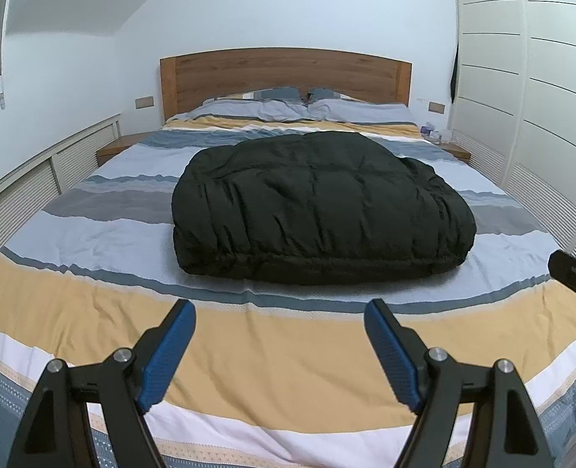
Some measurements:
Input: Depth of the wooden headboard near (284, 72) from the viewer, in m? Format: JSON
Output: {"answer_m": 1.587}
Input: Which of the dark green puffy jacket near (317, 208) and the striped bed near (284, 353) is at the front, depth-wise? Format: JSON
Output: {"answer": "striped bed"}
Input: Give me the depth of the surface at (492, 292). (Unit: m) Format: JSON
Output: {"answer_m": 0.396}
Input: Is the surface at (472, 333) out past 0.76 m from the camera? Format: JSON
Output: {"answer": false}
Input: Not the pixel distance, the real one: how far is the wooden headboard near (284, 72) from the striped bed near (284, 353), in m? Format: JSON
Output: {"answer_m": 1.807}
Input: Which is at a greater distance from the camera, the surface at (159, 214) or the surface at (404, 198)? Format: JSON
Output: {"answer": "surface at (159, 214)"}
